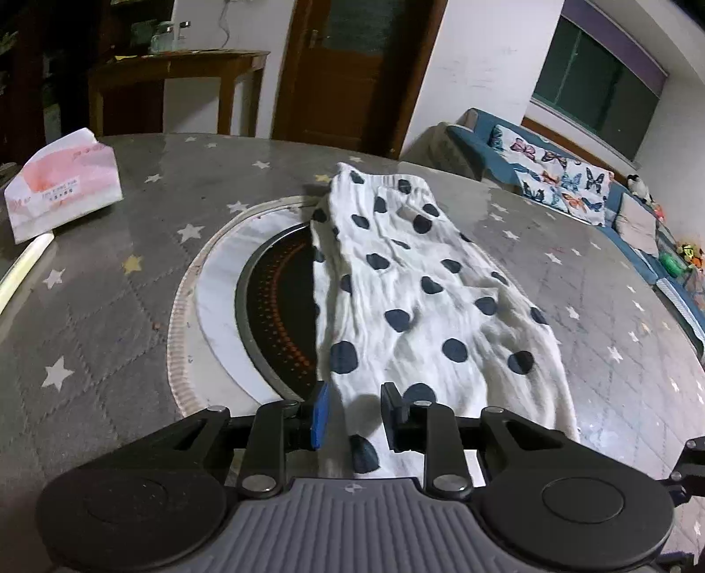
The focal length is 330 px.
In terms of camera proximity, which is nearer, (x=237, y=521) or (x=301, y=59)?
(x=237, y=521)

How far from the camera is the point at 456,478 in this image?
0.209ft

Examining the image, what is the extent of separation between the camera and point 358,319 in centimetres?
20.8

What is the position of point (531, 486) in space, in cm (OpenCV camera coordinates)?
(3.8, 3.8, 5.6)

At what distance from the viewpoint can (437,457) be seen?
73 millimetres

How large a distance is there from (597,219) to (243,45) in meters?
2.694

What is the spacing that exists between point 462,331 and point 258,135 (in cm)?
210.9

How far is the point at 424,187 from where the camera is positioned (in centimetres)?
35.6

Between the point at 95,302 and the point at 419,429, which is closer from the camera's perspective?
the point at 419,429

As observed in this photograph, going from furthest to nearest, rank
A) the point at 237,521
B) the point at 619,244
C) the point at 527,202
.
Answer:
1. the point at 619,244
2. the point at 527,202
3. the point at 237,521

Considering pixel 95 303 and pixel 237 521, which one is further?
pixel 95 303

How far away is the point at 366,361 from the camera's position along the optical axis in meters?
0.190

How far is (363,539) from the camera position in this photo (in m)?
0.049

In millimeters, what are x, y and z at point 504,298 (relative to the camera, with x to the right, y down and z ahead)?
(120, -11, 247)

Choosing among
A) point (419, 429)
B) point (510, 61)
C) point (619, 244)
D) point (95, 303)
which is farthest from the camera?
point (619, 244)

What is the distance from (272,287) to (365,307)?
0.231 ft

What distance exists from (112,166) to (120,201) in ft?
0.206

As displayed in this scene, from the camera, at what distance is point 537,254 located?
38.4 cm

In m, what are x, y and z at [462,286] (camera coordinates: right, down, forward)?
(0.091, -0.021, 0.268)

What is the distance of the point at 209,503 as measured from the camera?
5.5 centimetres

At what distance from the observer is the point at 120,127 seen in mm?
1583

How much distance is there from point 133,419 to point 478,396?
19.9 centimetres

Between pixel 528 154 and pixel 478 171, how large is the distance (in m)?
0.810
